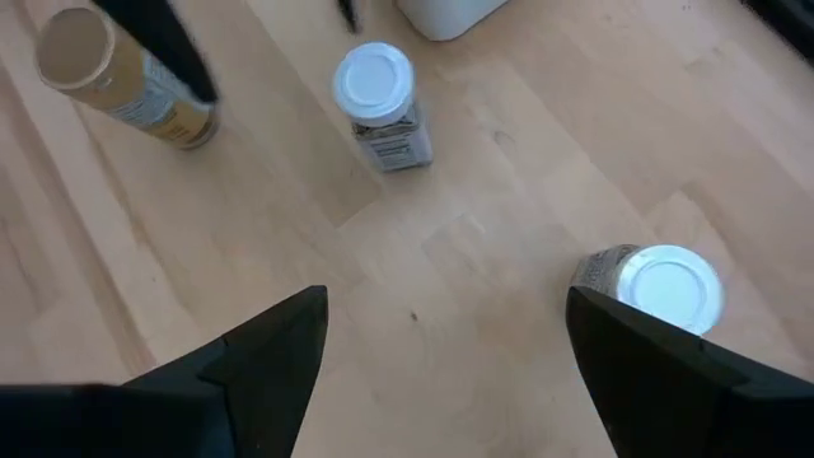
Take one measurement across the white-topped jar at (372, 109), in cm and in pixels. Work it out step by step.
Actual span ~ 3.7 cm
Opposite edges: (349, 115), (415, 100)
Apparent span = sqrt((415 - 349)**2 + (115 - 100)**2) = 68 px
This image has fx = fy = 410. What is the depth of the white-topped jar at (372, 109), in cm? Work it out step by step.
Distance = focal length * actual span / apparent span = 410 * 3.7 / 68 = 22.3 cm
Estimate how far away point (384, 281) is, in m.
0.314
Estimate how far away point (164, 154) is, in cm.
36.2
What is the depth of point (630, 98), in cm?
30.3
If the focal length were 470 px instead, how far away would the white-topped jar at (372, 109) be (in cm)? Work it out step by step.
Distance = focal length * actual span / apparent span = 470 * 3.7 / 68 = 25.6 cm
